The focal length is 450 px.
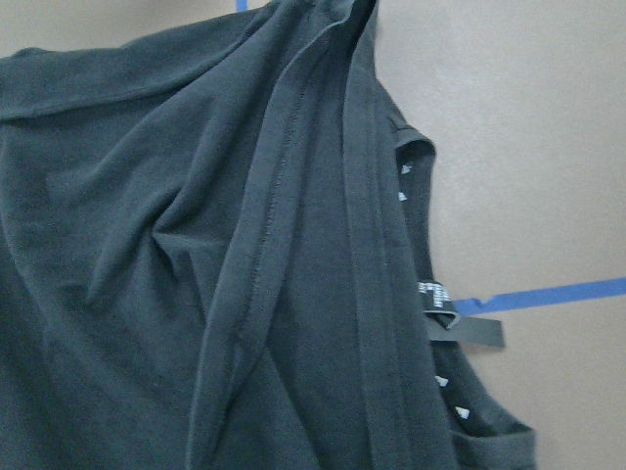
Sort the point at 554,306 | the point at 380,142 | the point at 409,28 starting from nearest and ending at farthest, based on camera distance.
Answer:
the point at 554,306
the point at 380,142
the point at 409,28

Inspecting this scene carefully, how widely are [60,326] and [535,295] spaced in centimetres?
28.7

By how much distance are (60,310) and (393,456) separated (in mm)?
214

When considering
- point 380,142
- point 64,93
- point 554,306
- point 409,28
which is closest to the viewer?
point 554,306

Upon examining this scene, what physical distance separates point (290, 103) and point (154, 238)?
12.7cm

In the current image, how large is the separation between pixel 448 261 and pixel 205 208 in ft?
0.525

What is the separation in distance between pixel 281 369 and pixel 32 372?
150 mm

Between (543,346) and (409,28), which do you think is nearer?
(543,346)

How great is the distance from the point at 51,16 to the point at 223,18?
0.636ft

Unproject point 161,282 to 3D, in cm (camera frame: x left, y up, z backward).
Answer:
(9.6, -3.1, -28.5)

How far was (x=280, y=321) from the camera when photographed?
266mm

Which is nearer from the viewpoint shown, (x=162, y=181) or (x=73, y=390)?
(x=73, y=390)

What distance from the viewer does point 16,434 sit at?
25.5 centimetres

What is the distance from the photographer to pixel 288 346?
10.29 inches

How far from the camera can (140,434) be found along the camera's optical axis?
256 mm

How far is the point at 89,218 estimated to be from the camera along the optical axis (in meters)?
0.305

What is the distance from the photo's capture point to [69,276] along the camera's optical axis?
0.291 m

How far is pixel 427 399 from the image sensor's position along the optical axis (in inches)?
9.37

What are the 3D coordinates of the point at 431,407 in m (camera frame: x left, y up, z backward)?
(-0.062, -0.091, -0.237)

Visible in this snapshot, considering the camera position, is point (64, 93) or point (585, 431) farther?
point (64, 93)

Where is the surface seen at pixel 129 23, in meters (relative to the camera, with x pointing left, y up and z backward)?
(0.162, 0.184, -0.396)

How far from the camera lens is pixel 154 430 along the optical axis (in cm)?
25.6

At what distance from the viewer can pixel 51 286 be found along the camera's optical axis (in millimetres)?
285
